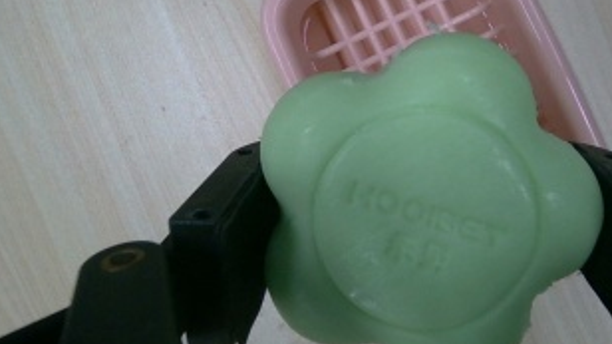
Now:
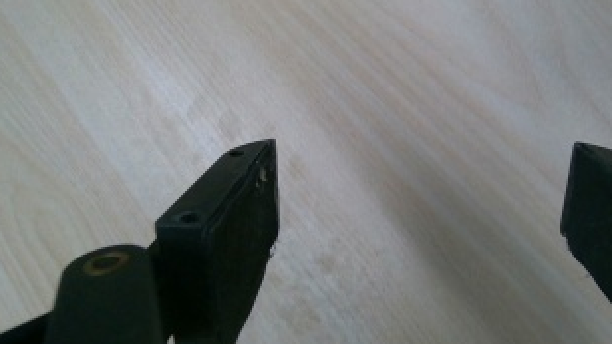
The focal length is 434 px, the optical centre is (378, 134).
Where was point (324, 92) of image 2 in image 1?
out of view
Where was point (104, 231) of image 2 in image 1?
out of view
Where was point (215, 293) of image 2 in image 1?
on the gripper
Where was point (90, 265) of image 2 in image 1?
on the gripper
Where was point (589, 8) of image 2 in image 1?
out of view
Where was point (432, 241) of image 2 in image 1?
out of view
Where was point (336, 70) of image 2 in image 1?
out of view
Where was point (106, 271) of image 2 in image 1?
on the gripper
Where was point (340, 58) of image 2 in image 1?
out of view
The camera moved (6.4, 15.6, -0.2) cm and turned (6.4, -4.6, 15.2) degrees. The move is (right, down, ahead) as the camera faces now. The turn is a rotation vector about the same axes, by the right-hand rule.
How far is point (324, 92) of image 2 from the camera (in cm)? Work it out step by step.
Match in image 1: out of view, so can't triangulate
Depth by eye ≈ 15.4 cm
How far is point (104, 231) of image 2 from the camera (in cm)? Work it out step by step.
Match in image 1: out of view, so can't triangulate
Depth by eye ≈ 16.1 cm
